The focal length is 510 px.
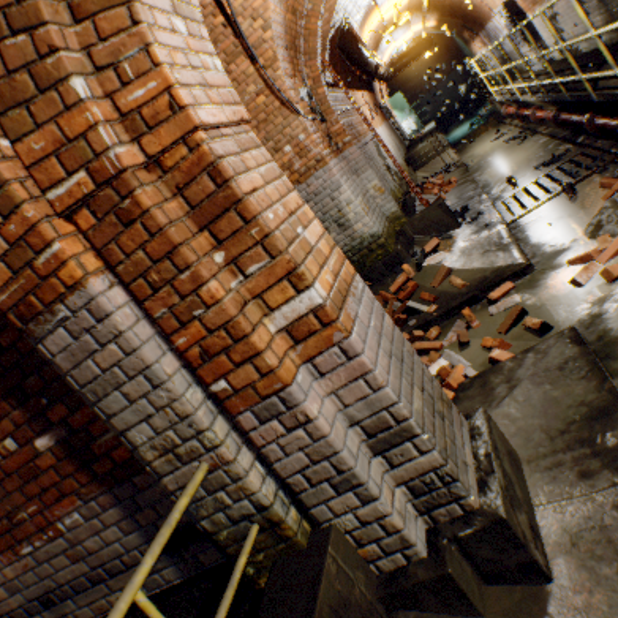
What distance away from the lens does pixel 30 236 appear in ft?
6.65

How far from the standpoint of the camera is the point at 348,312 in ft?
7.74

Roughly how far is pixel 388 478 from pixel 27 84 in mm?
2293

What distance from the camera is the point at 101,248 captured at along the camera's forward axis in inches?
83.9

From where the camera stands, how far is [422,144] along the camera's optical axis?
16326 millimetres

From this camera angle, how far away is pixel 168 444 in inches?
92.6

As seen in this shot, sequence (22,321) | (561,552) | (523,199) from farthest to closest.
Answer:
(523,199), (561,552), (22,321)

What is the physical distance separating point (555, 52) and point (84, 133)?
43.1 ft

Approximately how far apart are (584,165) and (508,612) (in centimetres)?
675

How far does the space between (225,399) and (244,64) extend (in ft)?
17.4

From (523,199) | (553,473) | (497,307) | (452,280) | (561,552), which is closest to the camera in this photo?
(561,552)

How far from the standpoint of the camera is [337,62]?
35.2 ft

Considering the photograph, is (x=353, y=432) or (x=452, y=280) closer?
(x=353, y=432)

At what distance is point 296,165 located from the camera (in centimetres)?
701

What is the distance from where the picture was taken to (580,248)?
5.25 m

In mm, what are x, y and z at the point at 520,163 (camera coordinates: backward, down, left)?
(-9974, -2963, -4262)

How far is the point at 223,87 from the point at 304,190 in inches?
188

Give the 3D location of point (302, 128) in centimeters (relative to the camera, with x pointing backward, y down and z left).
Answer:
(-677, -251, 9)

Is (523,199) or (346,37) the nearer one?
(523,199)

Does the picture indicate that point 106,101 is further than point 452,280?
No

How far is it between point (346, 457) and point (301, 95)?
5.92 m

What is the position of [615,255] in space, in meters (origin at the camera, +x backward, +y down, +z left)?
(-4.67, -0.52, -2.83)

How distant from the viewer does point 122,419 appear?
2.35m
